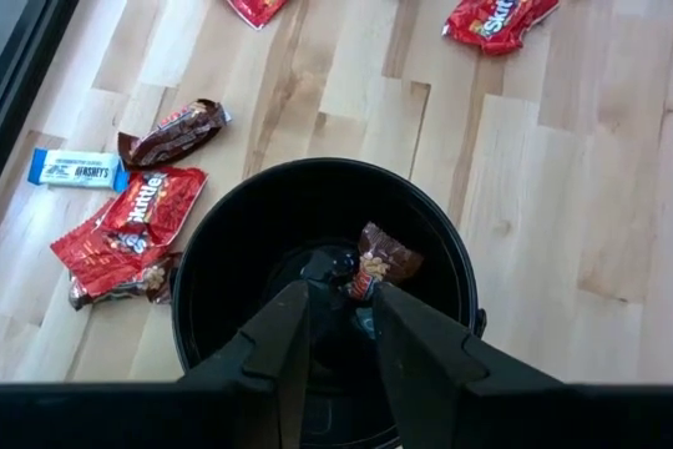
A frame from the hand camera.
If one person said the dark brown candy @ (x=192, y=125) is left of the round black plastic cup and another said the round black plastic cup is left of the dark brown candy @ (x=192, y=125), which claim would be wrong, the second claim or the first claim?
The second claim.
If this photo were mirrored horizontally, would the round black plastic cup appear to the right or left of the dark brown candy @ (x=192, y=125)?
Left.
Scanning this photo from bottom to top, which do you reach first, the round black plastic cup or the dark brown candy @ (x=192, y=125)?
The round black plastic cup.
